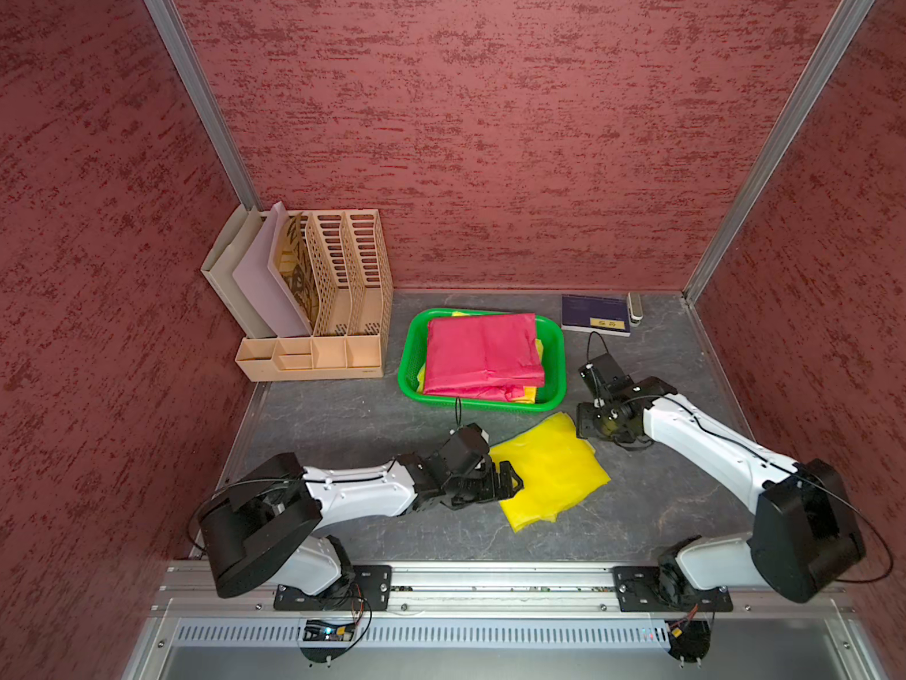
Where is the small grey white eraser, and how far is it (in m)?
(633, 319), 1.143 m
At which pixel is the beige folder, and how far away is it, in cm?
(218, 268), 85.5 cm
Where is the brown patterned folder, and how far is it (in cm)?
(295, 261), 101.4 cm
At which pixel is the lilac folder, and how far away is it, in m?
(259, 277), 0.919 m
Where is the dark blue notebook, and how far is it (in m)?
(590, 315), 1.167 m
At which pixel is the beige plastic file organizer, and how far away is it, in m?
(352, 300), 1.179 m
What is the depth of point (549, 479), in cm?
88.0
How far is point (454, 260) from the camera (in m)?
1.181
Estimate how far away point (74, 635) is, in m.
0.592
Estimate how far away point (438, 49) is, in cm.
77.6
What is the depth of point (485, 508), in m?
0.847
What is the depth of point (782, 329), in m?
0.912
